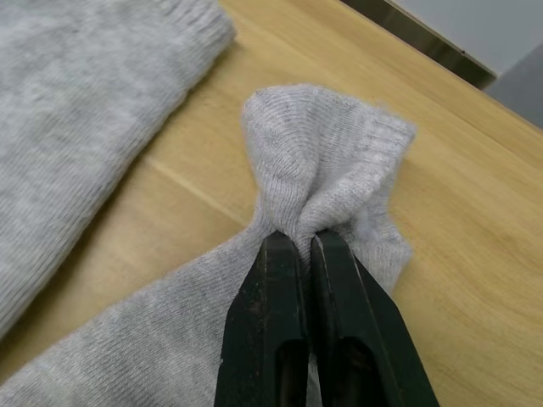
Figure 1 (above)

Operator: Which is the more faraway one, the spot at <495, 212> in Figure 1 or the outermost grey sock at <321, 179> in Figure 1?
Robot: spot at <495, 212> in Figure 1
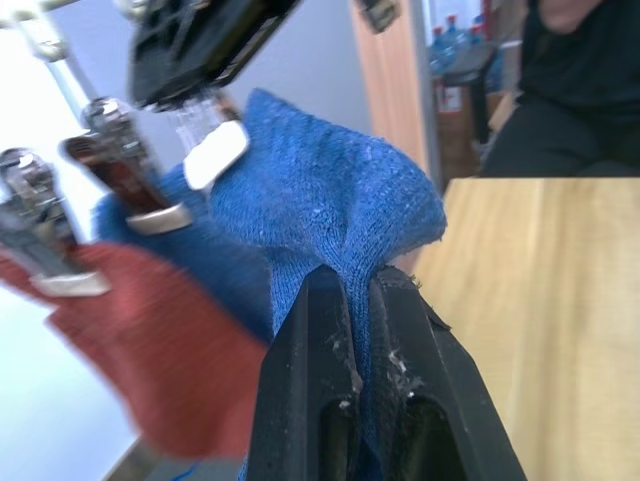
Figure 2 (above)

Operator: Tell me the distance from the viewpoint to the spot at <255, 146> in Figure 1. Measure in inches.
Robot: 4.0
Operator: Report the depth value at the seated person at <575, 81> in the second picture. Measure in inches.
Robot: 36.1
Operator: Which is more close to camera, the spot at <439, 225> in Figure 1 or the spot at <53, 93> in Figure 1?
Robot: spot at <53, 93> in Figure 1
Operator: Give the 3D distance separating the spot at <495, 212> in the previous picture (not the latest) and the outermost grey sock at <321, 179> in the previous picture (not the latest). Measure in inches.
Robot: 3.5
